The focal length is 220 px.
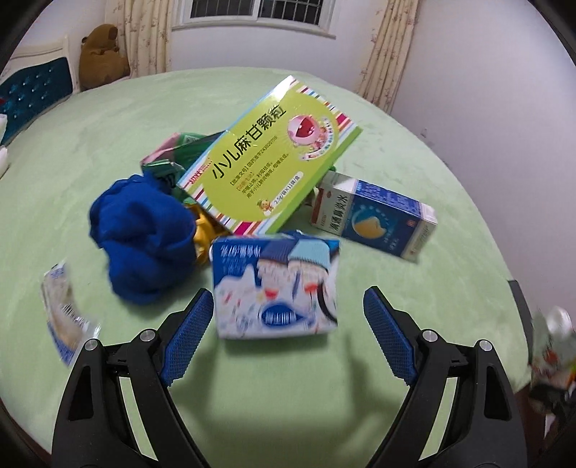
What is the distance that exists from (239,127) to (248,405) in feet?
0.66

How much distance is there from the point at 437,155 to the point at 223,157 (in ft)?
6.81

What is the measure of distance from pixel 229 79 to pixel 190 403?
1.06 metres

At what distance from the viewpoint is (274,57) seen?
1.63 metres

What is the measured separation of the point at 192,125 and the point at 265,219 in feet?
1.16

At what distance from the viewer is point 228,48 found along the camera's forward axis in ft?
4.82

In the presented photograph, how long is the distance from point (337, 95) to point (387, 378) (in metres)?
0.93

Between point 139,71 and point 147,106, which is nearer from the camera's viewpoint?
point 147,106

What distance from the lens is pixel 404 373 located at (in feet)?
0.21

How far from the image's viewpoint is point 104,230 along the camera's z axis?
10.7 centimetres

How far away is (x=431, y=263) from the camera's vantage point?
22.1 cm

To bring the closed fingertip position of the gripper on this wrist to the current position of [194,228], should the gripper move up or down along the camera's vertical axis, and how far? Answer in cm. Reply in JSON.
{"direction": "up", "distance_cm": 3.9}

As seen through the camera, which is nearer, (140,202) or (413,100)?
(140,202)

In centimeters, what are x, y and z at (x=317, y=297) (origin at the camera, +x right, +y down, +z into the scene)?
(1.7, 3.6, 12.5)

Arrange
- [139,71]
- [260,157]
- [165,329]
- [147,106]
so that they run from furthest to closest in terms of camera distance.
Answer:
[139,71] > [147,106] > [260,157] > [165,329]

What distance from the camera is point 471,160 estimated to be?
3.964 feet

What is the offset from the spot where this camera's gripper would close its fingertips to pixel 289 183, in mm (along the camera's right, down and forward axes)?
(1, -73, 35)

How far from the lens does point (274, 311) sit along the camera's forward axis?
120 millimetres

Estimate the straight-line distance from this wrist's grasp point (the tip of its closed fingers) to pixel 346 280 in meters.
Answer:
0.08

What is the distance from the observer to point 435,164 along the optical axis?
1.470ft

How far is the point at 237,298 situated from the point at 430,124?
88.49 inches

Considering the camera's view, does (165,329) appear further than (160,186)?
No

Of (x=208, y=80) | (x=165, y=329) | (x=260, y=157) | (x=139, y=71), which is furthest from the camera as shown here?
(x=139, y=71)

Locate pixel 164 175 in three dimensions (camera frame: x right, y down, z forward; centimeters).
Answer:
(-11.2, -5.4, 17.4)

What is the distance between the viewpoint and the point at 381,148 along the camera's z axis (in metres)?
0.42

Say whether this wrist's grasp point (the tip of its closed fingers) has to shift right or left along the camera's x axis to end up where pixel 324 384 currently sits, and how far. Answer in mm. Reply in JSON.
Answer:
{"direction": "right", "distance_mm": 26}

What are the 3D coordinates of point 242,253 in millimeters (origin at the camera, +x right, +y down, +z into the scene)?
(-25, 11, 123)
